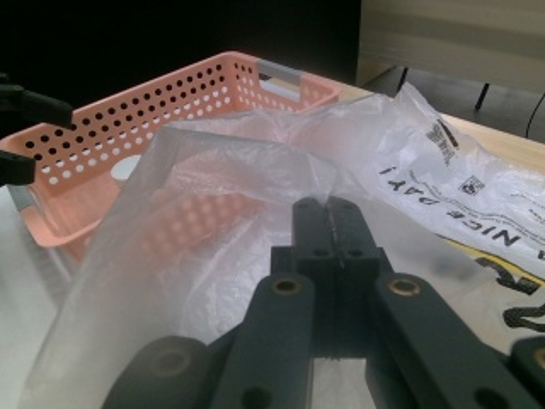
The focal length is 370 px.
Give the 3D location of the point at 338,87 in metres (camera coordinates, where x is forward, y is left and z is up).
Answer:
(0.371, -0.067, 0.118)

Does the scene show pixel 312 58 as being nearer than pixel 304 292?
No

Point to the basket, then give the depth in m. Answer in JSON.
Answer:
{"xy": [140, 109], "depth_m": 0.457}

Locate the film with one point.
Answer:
(210, 212)

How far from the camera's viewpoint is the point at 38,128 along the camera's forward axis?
1.272 ft

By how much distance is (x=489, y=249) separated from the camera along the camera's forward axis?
0.936 ft

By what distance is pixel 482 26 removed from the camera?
49.82 inches

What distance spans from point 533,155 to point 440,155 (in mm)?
135

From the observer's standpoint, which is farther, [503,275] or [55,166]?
[55,166]

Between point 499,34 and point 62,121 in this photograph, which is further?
point 499,34

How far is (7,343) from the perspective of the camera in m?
0.303

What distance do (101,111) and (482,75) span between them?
4.637ft

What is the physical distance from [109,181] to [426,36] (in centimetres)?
142.2

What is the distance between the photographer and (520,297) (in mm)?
250

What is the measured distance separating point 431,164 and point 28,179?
1.106ft

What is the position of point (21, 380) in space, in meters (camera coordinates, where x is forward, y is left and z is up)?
(0.277, 0.183, -0.129)

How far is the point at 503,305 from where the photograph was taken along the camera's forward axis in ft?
0.811

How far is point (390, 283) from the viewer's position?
6.9cm

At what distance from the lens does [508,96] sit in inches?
67.68
